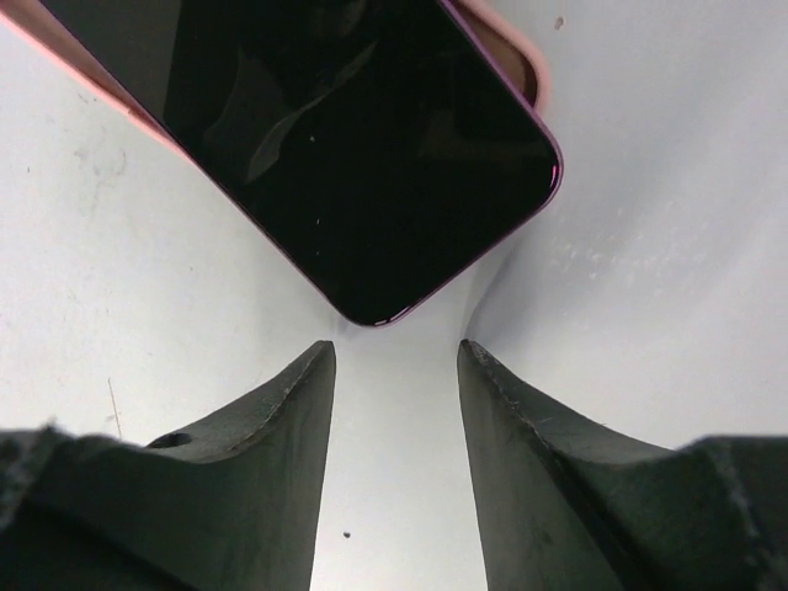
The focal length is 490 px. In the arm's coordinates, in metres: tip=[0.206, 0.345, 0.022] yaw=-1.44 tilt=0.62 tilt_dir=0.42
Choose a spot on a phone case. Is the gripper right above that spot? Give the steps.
Phone case: pixel (515, 56)
Spot straight below the gripper: (399, 334)
Error right in the image ≈ 0.031 m
Error up in the image ≈ 0.080 m
Image right, in the arm's axes = (cos(yaw), sin(yaw)) = (cos(-1.44), sin(-1.44)) = (0.130, -0.991)
Image up, in the arm's axes = (-sin(yaw), cos(yaw)) = (0.991, 0.130)
Move = error right × image right + error up × image up = 0.031 × (0.130, -0.991) + 0.080 × (0.991, 0.130) = (0.083, -0.020) m
New position = tip + move = (0.206, 0.345) + (0.083, -0.020) = (0.289, 0.325) m
Length of the move = √(0.083² + (-0.020)²) = 0.085 m
Lined up (within 0.02 m)? 0.085 ≥ 0.02, so no
